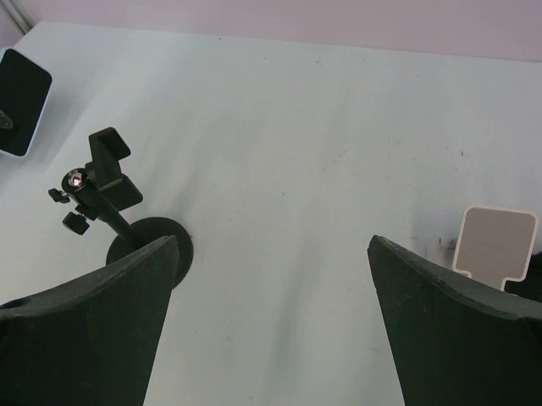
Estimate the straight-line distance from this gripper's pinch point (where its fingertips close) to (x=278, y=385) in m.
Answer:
0.267

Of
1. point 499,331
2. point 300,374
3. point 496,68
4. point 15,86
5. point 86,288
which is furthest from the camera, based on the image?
point 496,68

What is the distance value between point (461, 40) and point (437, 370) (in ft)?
2.142

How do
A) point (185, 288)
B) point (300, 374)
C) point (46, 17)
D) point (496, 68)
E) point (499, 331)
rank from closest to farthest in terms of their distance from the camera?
point (499, 331), point (300, 374), point (185, 288), point (496, 68), point (46, 17)

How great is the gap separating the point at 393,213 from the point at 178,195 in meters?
0.305

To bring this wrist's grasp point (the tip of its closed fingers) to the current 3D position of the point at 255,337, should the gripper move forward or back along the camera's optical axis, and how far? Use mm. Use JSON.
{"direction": "forward", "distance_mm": 228}

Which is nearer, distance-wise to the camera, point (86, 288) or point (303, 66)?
point (86, 288)

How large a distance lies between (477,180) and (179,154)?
445mm

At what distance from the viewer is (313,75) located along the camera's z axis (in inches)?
23.64

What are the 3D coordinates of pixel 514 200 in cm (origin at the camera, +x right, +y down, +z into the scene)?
(32.4, -0.7, 44.2)

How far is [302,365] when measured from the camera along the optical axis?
1.178 ft

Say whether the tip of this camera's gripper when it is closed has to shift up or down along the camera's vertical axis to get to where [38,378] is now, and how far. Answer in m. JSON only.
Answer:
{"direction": "down", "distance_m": 0.018}

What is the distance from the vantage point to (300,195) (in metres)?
0.471

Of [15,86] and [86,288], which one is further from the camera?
[15,86]

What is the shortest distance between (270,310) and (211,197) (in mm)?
184

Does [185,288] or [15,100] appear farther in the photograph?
[15,100]

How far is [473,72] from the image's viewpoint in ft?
1.883

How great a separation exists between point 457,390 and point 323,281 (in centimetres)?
33.0

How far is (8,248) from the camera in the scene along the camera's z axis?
46.1 centimetres

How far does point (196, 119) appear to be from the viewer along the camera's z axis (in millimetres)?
563

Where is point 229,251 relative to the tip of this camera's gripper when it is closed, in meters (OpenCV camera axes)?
(-0.059, 0.044, 0.285)

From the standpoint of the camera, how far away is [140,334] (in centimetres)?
11.0

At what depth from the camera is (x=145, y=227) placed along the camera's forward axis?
1.465 ft

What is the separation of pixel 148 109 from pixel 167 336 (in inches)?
15.49

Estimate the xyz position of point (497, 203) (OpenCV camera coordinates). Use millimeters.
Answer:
(301, -3, 442)

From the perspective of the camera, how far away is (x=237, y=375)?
35.9 centimetres

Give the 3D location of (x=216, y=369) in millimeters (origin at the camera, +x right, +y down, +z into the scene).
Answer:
(-64, 181, 363)
